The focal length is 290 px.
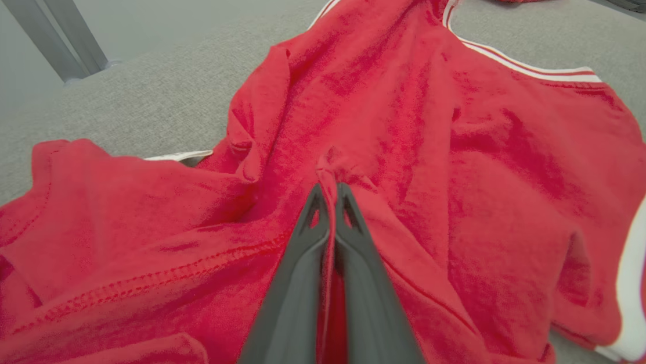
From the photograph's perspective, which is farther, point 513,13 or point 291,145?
point 513,13

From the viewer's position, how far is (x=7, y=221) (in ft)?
0.391

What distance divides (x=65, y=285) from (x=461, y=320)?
0.438 feet

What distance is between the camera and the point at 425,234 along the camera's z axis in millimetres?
118

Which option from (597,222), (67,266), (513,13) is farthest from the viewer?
(513,13)

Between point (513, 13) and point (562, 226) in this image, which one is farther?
point (513, 13)

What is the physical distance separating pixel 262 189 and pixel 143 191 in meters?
0.051

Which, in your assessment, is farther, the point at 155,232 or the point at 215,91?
the point at 215,91

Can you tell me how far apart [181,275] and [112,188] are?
0.166 ft

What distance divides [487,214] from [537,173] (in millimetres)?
56

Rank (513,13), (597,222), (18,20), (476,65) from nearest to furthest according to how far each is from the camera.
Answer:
(597,222)
(476,65)
(513,13)
(18,20)

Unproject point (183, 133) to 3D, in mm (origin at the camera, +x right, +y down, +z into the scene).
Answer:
(-86, -30, 174)

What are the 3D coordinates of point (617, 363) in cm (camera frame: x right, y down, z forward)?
(12.3, 7.6, 11.0)

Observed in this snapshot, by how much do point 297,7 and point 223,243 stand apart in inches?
11.66

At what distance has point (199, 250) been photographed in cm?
10.1

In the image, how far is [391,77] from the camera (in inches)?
6.99

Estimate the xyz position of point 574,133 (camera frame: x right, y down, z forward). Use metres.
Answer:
(0.160, -0.031, 0.174)

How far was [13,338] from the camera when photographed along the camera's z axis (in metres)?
0.077

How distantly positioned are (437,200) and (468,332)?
57 mm

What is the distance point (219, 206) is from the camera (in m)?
0.117

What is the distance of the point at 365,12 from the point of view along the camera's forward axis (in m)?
0.193

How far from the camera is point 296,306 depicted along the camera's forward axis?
2.42 inches

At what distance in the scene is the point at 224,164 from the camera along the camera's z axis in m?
0.139
